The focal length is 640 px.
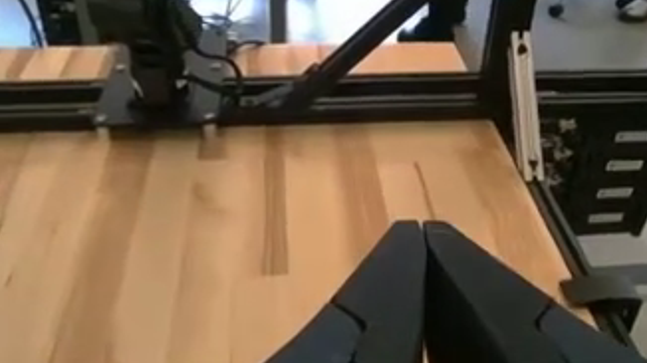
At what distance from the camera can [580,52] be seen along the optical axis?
2813mm

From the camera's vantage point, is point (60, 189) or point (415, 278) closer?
point (415, 278)

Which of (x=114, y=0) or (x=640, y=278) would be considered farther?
(x=640, y=278)

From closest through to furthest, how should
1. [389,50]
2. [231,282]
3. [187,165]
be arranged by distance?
[231,282]
[187,165]
[389,50]

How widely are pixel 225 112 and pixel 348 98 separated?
14.1 cm

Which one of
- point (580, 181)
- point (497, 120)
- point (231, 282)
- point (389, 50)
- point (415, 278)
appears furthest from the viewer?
point (389, 50)

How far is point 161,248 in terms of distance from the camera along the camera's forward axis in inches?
22.58

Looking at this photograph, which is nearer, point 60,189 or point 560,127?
point 60,189

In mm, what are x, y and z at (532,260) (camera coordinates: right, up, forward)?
(185, -69, 560)

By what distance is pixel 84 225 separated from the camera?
0.60 metres

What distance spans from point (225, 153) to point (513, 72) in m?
0.32

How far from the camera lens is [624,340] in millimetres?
488

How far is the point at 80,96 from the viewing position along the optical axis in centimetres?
75.2

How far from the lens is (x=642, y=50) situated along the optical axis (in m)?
2.84

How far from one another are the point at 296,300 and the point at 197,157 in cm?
22.4

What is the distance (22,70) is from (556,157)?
2.193 ft

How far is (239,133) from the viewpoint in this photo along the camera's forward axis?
28.24 inches

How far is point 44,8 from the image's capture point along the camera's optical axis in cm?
261.6

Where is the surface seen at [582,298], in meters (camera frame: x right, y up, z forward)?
(0.210, -0.094, 0.512)

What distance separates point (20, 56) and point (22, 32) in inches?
88.77

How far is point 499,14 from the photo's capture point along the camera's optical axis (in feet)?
2.18

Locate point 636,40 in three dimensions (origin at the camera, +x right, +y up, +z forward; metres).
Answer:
(1.484, 0.669, 2.917)

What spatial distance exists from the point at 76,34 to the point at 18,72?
6.518 ft
